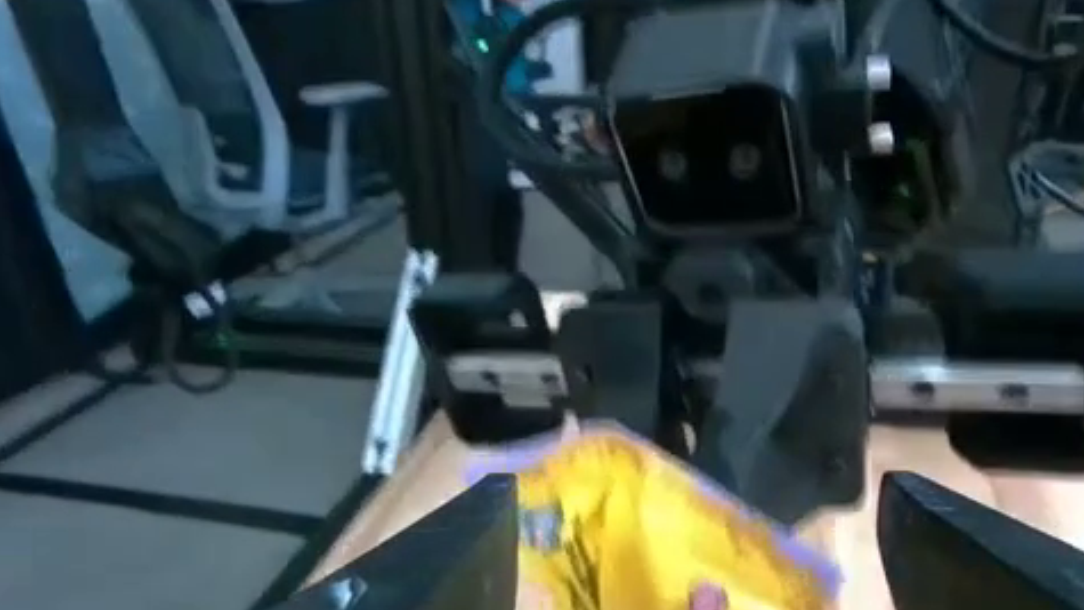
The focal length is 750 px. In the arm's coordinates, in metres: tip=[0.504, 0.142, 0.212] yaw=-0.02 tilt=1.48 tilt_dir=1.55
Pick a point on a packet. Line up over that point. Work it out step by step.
Packet: at (665, 608)
Where the gripper would land: (719, 577)
Error right in the picture ≈ -0.009 m
Error up in the picture ≈ 0.001 m
Picture right, in the arm's axes = (cos(yaw), sin(yaw)) = (cos(-0.02), sin(-0.02)) = (1.000, -0.020)
Picture up, in the arm's axes = (-sin(yaw), cos(yaw)) = (0.020, 1.000)
Move = error right × picture right + error up × picture up = -0.009 × (1.000, -0.020) + 0.001 × (0.020, 1.000) = (-0.009, 0.001) m
Goal = tip + move = (0.504, 0.142) + (-0.009, 0.001) = (0.495, 0.143) m
Distance to move = √((-0.009)² + 0.001²) = 0.009 m
Lined up already (within 0.02 m)? 0.009 < 0.02, so yes
